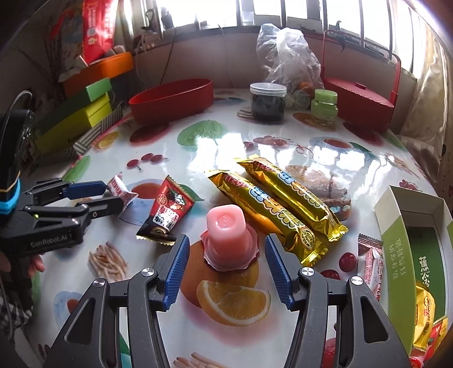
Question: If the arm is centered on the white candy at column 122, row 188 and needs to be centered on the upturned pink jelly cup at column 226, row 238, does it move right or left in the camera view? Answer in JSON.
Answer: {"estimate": "right"}

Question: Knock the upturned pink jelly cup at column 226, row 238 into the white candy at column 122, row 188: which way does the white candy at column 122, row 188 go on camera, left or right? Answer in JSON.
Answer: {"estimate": "left"}

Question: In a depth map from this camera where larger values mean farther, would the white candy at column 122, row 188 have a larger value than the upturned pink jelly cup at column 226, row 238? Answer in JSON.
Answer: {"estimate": "yes"}

